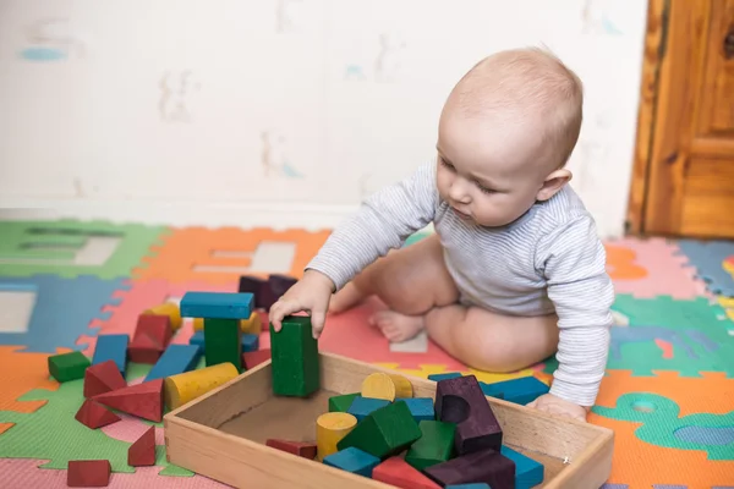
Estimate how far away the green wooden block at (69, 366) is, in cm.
117.5
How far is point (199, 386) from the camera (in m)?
1.092
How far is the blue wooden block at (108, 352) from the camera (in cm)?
122.1
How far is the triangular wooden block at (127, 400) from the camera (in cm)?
107.3
